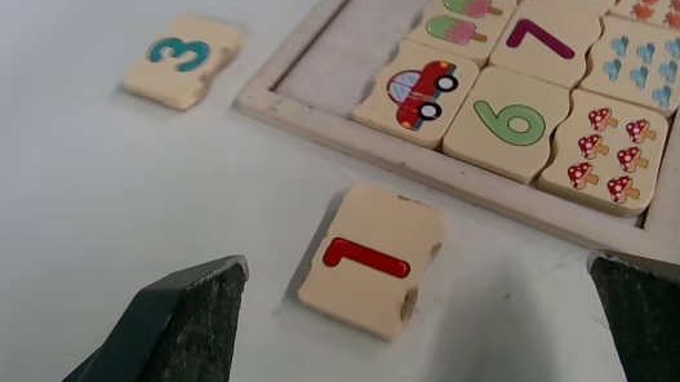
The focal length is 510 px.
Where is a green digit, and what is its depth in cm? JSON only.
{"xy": [502, 121], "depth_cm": 14.3}
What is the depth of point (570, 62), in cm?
15.4
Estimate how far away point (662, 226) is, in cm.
12.8
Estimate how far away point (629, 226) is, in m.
0.127
